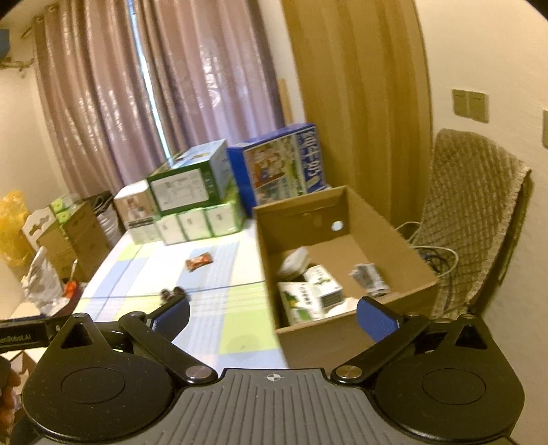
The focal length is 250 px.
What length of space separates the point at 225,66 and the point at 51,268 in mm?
1555

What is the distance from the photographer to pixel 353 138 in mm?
815

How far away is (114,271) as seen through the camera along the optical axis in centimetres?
68.6

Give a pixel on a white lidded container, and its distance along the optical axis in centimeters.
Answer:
(294,261), 49.3 centimeters

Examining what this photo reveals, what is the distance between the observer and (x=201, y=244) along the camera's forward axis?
2.348ft

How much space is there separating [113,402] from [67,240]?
1493 millimetres

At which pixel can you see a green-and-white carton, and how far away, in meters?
(310,297), 0.422 meters

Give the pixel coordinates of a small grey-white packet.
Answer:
(370, 275)

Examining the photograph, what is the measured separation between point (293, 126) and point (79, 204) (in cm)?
144.3

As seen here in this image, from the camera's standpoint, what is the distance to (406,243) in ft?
1.100

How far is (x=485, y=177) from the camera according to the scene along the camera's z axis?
0.515 metres

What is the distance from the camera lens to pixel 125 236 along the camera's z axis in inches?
34.51

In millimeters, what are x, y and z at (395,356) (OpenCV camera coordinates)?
(36, 35, 63)

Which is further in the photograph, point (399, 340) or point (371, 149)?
point (371, 149)

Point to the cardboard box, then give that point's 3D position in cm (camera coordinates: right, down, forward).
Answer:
(383,222), at (18.5, -2.3, 40.1)

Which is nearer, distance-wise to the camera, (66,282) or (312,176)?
(312,176)

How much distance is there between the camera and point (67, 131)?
1413 millimetres

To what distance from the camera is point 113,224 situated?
1.580m

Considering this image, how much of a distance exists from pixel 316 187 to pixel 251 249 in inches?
13.04

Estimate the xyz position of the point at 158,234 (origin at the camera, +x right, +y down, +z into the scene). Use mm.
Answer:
(-365, -7, 769)

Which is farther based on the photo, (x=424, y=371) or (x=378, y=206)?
(x=378, y=206)
